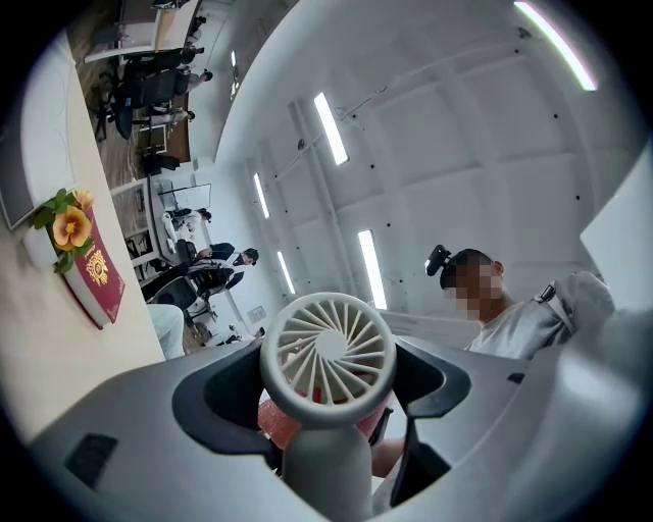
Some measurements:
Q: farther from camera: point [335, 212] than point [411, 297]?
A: yep
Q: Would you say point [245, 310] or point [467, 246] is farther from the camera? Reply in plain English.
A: Checking point [245, 310] against point [467, 246], the farther from the camera turns out to be point [245, 310].
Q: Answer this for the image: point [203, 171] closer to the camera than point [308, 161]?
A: nope
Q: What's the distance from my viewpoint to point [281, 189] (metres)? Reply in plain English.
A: The z-distance from the camera to point [281, 189] is 4.05 m.
